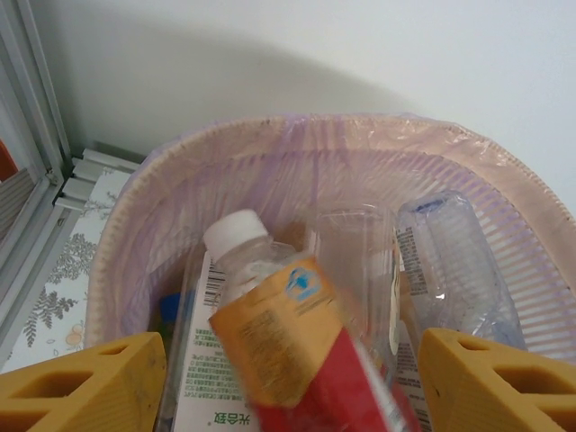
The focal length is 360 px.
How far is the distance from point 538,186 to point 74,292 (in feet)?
1.364

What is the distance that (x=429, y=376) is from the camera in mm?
87

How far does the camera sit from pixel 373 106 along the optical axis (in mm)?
385

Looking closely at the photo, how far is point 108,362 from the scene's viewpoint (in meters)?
0.074

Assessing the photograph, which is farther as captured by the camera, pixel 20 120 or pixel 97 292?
pixel 20 120

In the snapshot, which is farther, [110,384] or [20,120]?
[20,120]

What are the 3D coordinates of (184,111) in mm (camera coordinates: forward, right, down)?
(419, -117, -125)

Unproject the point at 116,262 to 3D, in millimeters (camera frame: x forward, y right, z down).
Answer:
(127, -61, 17)

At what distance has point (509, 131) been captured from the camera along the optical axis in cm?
38.7

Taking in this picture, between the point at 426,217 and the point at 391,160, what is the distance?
44 millimetres

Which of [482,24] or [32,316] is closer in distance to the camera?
[482,24]

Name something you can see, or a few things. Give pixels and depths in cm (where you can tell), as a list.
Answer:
- orange-and-red label [288, 346]
- bin [172, 189]: 14.7 cm

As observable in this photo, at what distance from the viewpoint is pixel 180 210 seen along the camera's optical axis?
0.161m

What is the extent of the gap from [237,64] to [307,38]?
0.077 meters

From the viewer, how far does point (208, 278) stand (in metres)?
0.193

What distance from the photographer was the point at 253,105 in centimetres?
40.4

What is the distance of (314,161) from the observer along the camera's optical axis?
19.7 centimetres
